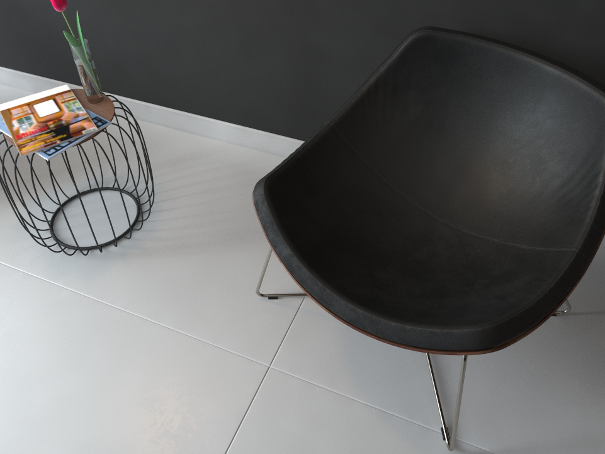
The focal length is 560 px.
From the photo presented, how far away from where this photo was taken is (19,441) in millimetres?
1440

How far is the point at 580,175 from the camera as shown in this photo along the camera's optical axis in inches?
52.3

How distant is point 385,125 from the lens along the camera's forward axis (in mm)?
1613

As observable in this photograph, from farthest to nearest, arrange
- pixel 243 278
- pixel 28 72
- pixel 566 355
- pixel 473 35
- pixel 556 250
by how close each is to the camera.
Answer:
1. pixel 28 72
2. pixel 243 278
3. pixel 566 355
4. pixel 473 35
5. pixel 556 250

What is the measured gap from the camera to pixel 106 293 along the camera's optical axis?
175cm

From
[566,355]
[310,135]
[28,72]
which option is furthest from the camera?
[28,72]

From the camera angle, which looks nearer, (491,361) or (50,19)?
(491,361)

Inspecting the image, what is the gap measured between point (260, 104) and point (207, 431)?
1164mm

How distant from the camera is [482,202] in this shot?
1514 millimetres

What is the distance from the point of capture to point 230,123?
7.24ft

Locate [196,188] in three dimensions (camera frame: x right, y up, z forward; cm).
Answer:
(-40, 14, 209)

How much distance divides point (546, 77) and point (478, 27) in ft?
0.91

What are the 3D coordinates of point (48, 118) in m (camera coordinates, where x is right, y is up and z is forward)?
(-0.76, 0.33, 1.64)

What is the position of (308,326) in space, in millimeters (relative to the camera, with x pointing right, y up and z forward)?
(18, -289, 1663)

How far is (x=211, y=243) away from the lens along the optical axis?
1895mm

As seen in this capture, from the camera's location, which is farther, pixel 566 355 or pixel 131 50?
pixel 131 50

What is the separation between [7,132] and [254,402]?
1044mm

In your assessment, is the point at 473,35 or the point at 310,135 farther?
the point at 310,135

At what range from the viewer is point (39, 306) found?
1721 millimetres

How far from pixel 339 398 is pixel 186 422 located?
1.31 ft

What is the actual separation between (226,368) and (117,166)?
1.02 metres

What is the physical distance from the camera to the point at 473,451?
55.7 inches

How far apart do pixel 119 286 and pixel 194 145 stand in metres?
0.73
